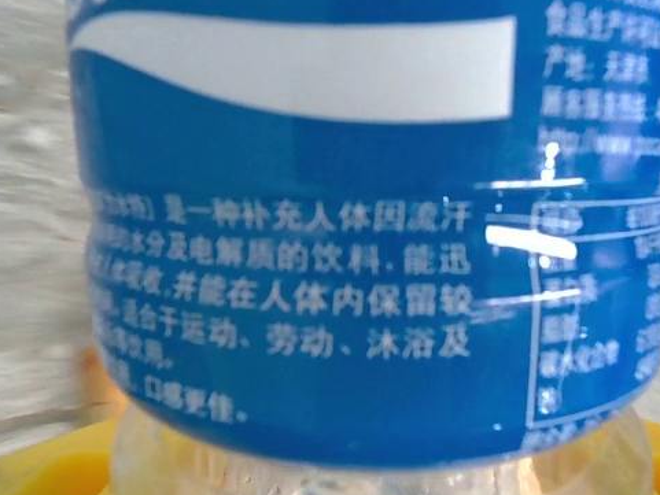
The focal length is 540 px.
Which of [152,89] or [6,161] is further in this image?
[6,161]

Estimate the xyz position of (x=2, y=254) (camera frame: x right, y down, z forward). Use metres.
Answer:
(-0.219, 0.004, 0.376)

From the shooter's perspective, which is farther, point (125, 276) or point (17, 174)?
point (17, 174)

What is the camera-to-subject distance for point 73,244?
1.286ft

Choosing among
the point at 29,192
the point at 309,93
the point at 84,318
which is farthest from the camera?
the point at 29,192

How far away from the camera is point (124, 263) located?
6.6 centimetres

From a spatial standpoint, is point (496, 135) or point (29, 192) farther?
point (29, 192)

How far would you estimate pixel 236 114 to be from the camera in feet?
0.177

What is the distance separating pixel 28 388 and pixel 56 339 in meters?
0.033

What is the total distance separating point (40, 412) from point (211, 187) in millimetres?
343

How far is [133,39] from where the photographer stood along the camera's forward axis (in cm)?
5.9

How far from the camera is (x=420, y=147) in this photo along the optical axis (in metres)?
0.052

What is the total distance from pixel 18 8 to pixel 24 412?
343 mm

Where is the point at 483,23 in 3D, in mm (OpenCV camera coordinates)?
(15, -22, 51)

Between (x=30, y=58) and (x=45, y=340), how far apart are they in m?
0.244

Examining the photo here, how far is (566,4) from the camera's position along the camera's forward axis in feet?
0.173

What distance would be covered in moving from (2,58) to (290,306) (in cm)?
49.5

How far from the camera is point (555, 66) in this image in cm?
5.4

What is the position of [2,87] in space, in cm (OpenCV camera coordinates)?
(-25.6, -12.6, 43.4)

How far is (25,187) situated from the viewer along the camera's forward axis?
1.318ft

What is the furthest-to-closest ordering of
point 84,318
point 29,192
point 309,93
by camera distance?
point 29,192, point 84,318, point 309,93

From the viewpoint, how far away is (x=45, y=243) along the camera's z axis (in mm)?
387

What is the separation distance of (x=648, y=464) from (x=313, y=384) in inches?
1.76
